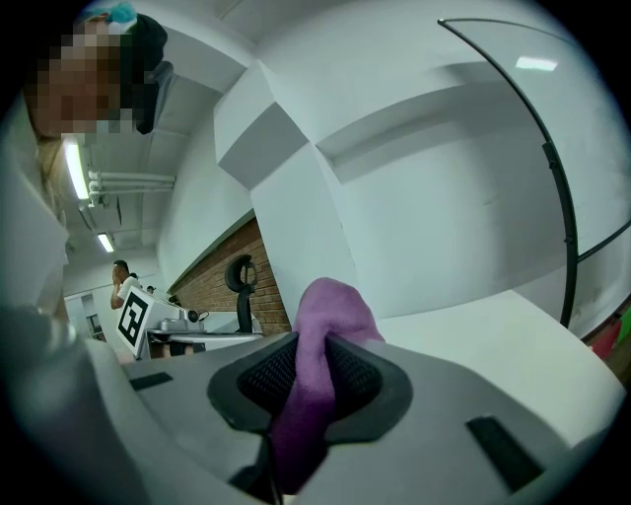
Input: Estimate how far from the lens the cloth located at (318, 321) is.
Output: 10.3 cm
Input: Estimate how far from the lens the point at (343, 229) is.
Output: 49.9 cm
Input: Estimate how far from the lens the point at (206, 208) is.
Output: 107.0 cm
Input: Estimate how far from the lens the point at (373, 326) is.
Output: 11.5 cm
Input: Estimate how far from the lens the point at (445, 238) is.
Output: 47.6 cm
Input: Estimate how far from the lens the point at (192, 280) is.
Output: 184.0 cm
